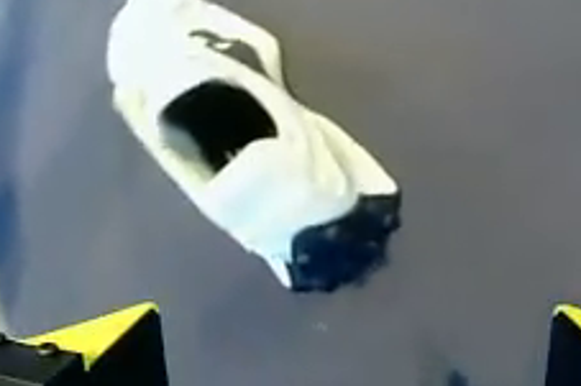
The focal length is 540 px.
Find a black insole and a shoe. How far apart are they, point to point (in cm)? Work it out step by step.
Black insole: pixel (223, 118), depth ≈ 33.3 cm
Shoe: pixel (280, 180), depth ≈ 23.9 cm
Difference across the image ≈ 5.7 cm
Depth difference = 33.3 − 23.9 = 9.4 cm
Straight-line distance = √(difference across the image² + depth difference²) = √(5.7² + 9.4²) = 11.0 cm
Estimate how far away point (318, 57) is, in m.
0.387
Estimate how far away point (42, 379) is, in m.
0.067
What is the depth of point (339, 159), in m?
0.315
